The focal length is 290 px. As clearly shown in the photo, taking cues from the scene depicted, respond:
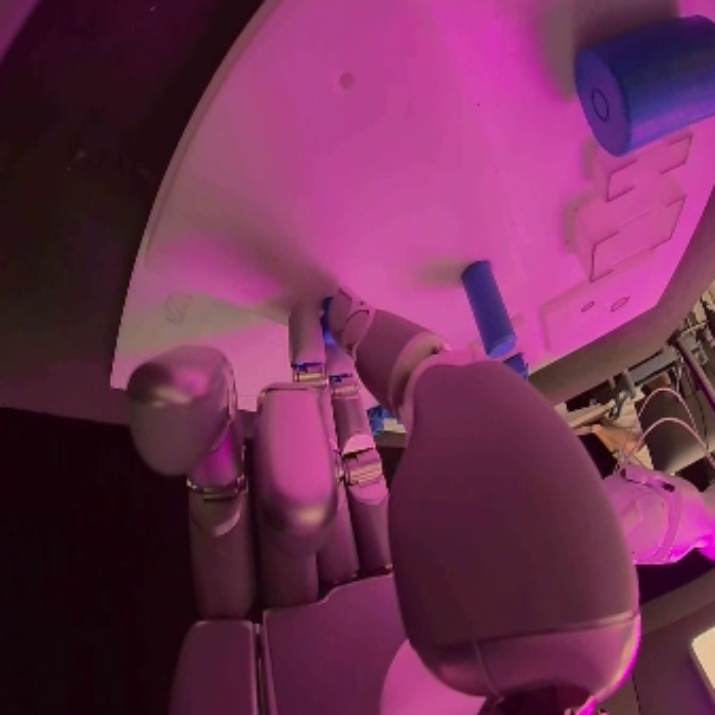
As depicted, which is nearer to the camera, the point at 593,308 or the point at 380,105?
the point at 380,105

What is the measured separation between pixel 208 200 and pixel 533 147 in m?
0.129

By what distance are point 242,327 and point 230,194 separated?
0.071m

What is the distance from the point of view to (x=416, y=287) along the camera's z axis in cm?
15.4

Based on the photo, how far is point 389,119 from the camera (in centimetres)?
8.6

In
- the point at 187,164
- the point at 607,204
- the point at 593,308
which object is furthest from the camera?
the point at 593,308

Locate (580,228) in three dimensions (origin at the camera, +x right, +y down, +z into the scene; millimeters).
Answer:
(124, -65, 127)

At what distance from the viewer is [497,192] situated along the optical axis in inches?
4.48

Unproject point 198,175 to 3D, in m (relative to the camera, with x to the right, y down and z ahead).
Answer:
(-0.055, -0.050, 0.085)

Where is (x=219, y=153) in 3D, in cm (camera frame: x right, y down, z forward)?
(-4.6, -5.4, 8.2)

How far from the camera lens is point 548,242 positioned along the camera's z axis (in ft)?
0.473

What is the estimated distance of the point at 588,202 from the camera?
12.0 centimetres

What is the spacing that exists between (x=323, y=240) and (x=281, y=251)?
18 millimetres

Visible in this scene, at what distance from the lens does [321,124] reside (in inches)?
3.30

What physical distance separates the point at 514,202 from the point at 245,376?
0.185 metres

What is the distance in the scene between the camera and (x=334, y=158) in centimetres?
9.4

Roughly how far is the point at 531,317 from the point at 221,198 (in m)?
0.226

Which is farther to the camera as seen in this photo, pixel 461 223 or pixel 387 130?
pixel 461 223

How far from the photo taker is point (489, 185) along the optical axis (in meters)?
0.111

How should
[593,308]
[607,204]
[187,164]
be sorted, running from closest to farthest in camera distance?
1. [187,164]
2. [607,204]
3. [593,308]

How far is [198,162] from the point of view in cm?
8.2

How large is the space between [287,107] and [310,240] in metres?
0.048

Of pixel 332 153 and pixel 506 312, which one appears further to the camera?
pixel 506 312
